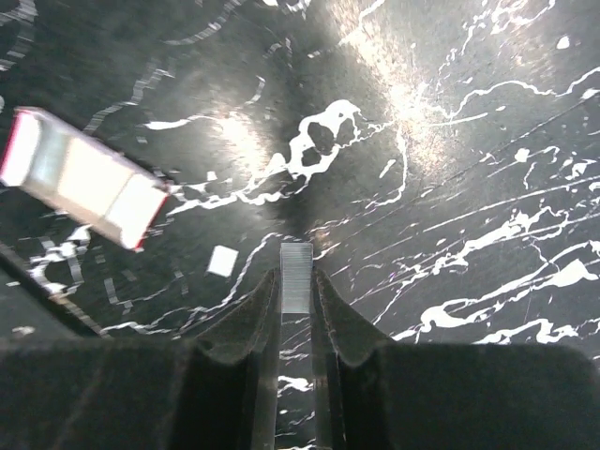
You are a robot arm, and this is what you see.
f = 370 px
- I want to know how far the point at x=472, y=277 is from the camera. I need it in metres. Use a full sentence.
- The range from the camera to the point at x=472, y=277 is 0.206 metres.
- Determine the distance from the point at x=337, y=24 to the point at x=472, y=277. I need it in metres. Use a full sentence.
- As the crow flies, the point at x=337, y=24 to the point at x=472, y=277 is 0.149 metres.
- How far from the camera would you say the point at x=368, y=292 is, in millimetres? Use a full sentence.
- The point at x=368, y=292 lies at roughly 213 millimetres from the camera.
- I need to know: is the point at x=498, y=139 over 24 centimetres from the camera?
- no
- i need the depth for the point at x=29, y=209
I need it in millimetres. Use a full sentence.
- The depth of the point at x=29, y=209 is 195 millimetres.
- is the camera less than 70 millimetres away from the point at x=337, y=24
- no
